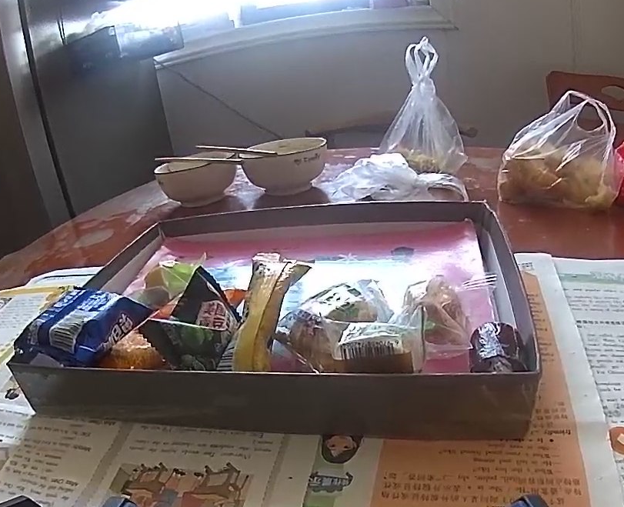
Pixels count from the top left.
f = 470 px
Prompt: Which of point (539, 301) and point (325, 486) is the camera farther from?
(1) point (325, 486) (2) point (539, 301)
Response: (2) point (539, 301)

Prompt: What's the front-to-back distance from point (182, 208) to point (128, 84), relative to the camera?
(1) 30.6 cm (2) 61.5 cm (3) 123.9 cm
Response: (2) 61.5 cm

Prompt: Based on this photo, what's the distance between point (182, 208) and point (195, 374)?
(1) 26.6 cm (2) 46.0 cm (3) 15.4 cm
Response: (2) 46.0 cm

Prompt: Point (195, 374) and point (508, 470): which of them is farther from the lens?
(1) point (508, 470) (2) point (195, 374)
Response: (2) point (195, 374)

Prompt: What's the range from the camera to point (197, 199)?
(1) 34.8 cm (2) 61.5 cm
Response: (2) 61.5 cm

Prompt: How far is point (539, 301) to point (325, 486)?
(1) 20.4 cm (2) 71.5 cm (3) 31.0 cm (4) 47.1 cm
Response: (1) 20.4 cm

